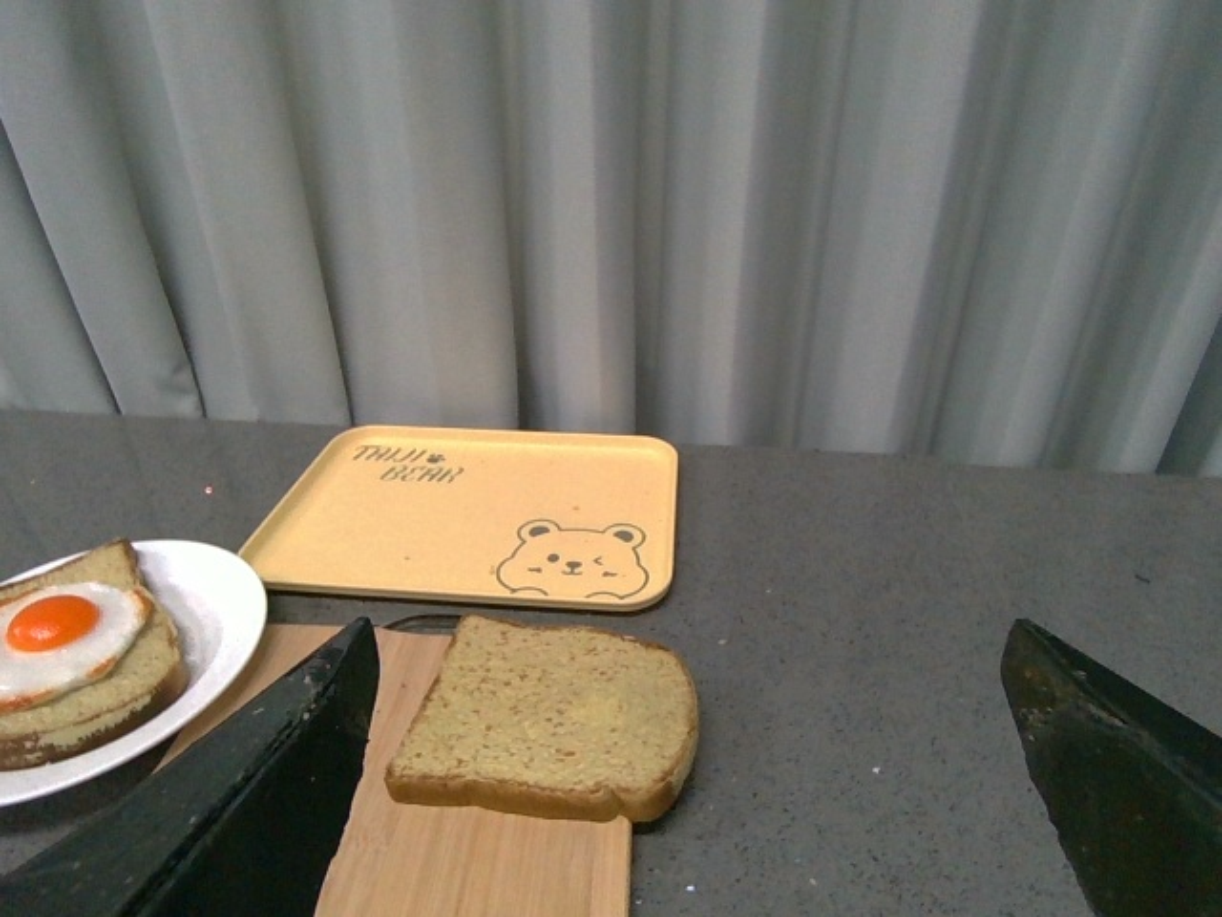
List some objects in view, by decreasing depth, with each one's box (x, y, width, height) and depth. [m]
1. yellow bear tray: [241, 426, 437, 185], 0.607 m
2. white plate: [0, 541, 267, 265], 0.478 m
3. bread slice: [0, 539, 189, 231], 0.414 m
4. fried egg: [0, 583, 153, 130], 0.412 m
5. bread slice: [386, 615, 313, 206], 0.387 m
6. wooden cutting board: [164, 625, 468, 292], 0.341 m

